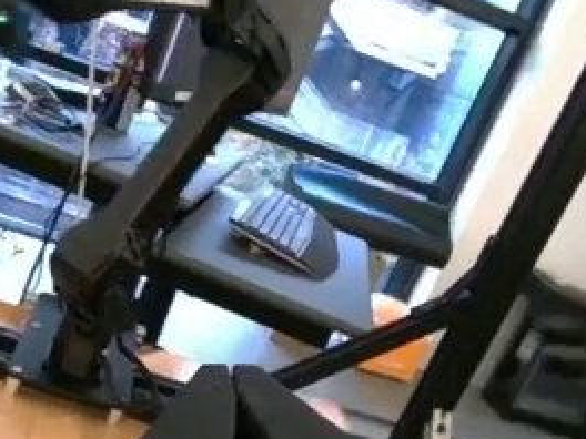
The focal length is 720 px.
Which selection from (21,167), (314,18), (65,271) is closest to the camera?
(65,271)

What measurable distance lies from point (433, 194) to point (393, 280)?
1.775 feet

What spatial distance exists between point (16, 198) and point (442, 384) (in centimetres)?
272.0

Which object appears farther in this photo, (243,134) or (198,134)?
(243,134)

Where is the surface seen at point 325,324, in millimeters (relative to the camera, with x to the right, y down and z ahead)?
(43, 154, 1062)

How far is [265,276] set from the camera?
111.4 cm

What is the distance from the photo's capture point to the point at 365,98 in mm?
3672

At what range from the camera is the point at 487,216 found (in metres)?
3.449

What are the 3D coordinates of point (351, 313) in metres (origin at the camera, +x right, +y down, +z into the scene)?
(0.085, 0.145, 1.120)

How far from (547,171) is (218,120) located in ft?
1.009

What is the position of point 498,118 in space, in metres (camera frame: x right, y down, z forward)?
(0.937, -0.466, 3.635)

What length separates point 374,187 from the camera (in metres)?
3.618

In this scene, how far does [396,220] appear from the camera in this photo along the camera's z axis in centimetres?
317.5

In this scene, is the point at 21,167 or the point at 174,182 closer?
the point at 174,182

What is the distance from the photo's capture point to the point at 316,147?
3.625m

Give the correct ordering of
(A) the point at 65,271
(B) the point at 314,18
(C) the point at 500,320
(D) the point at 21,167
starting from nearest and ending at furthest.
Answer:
1. (A) the point at 65,271
2. (C) the point at 500,320
3. (D) the point at 21,167
4. (B) the point at 314,18

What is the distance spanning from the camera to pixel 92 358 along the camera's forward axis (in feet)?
2.279

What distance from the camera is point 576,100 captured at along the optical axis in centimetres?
71.2

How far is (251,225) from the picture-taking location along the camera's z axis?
1230mm

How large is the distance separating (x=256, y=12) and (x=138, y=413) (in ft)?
1.339

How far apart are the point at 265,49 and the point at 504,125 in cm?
300.3

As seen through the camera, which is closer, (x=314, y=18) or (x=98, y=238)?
(x=98, y=238)

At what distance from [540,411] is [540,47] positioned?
1.669 meters
